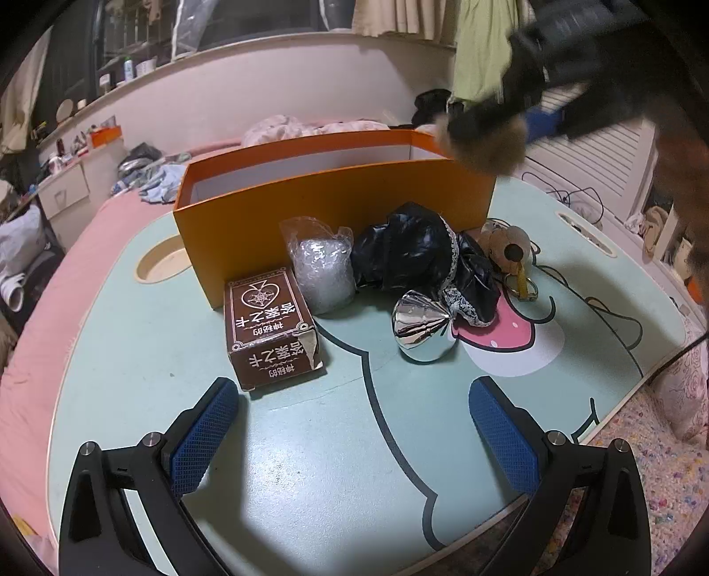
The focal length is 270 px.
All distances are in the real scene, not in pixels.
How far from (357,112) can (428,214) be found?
1.38 metres

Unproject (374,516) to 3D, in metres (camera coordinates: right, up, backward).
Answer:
(0.007, -0.078, -0.076)

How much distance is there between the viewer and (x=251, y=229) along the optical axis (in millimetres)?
128

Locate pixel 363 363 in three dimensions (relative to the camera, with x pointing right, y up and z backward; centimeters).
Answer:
(0.4, -2.9, -12.7)

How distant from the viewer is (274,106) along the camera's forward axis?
1047 millimetres

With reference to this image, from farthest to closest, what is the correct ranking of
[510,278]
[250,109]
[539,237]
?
[250,109] > [539,237] > [510,278]

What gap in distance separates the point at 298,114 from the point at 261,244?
1343 mm

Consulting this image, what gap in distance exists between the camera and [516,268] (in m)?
0.16

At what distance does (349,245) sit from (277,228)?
3.9 centimetres

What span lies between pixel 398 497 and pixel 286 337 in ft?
0.25

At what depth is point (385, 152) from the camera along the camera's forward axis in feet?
0.89

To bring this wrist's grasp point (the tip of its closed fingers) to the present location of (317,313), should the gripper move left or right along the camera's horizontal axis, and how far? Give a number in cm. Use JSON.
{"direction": "left", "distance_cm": 2.0}

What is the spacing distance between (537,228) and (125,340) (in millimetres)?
376

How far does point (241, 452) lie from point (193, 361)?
0.06 m

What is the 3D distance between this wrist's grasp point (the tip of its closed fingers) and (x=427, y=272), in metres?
0.06

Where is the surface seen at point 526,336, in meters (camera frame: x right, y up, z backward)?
(0.099, -0.020, -0.135)

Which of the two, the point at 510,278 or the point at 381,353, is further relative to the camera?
the point at 510,278

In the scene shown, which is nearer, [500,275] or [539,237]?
[500,275]

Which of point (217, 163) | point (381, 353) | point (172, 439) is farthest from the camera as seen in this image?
point (217, 163)

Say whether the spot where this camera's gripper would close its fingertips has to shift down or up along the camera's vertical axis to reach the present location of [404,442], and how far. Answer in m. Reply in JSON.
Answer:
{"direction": "down", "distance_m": 0.022}

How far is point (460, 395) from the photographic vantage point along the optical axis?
0.370 feet

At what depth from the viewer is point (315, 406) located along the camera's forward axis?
0.11 m

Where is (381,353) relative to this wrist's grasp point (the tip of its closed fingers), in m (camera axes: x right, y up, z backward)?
(0.013, 0.009, 0.000)

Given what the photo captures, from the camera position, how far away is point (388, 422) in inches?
4.13

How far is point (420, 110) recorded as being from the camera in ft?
3.69

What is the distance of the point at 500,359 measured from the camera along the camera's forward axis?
0.410 feet
